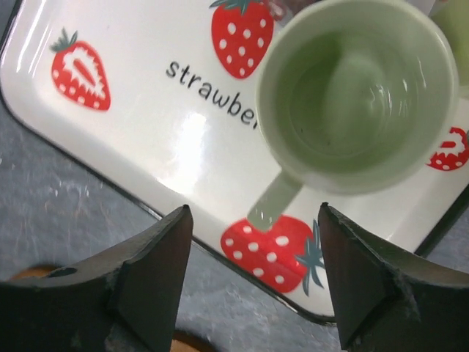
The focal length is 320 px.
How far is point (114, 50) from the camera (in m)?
0.246
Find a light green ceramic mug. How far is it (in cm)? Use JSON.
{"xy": [356, 95], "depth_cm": 22.0}
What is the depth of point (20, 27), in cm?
24.5
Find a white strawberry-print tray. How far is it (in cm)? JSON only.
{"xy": [133, 132], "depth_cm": 25.4}
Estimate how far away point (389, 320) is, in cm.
7.1
